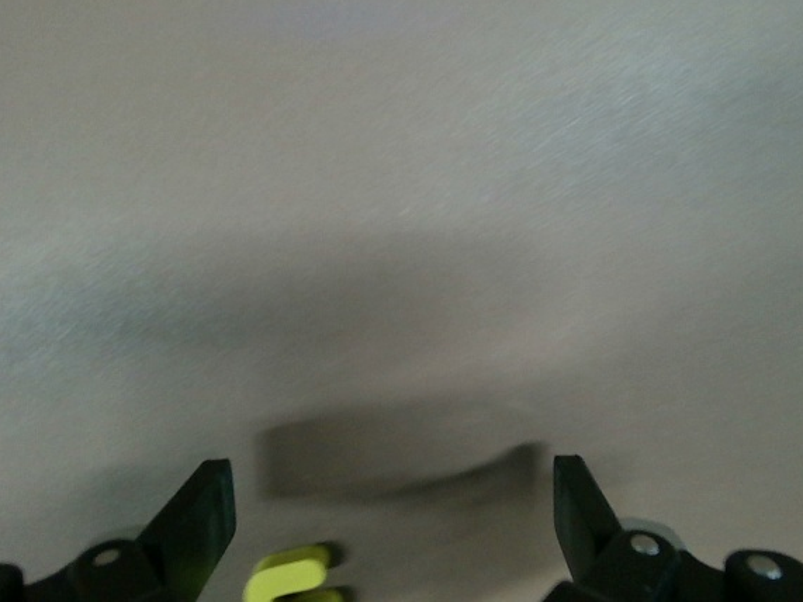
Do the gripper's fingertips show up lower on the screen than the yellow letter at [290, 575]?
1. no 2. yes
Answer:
1
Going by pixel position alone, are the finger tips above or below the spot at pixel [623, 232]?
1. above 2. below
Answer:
2
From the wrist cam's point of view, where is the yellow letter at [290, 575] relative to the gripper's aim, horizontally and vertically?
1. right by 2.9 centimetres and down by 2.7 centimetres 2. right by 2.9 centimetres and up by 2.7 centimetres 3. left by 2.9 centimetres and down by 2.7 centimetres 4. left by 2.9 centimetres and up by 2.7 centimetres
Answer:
3
